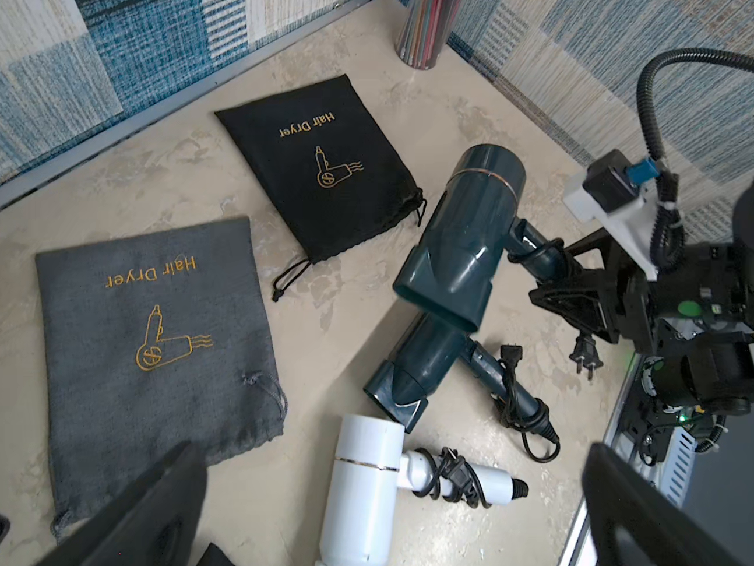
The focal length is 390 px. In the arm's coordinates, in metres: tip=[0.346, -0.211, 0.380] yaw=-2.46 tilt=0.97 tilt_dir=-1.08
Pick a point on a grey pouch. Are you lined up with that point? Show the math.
Grey pouch: pixel (160, 357)
Spot straight below the gripper: (303, 458)
Error right in the image ~ -0.153 m
Error up in the image ~ 0.087 m
Image right, in the arm's axes = (cos(yaw), sin(yaw)) = (cos(-2.46), sin(-2.46)) = (-0.777, -0.630)
Image up, in the arm's axes = (-sin(yaw), cos(yaw)) = (0.630, -0.777)
Move = error right * image right + error up * image up = -0.153 * (-0.777, -0.630) + 0.087 * (0.630, -0.777) = (0.174, 0.029) m
New position = tip + move = (0.346, -0.211) + (0.174, 0.029) = (0.520, -0.182) m
Distance to move = sqrt(0.174**2 + 0.029**2) = 0.176 m
Lined up (within 0.02 m)? 0.176 >= 0.02, so no
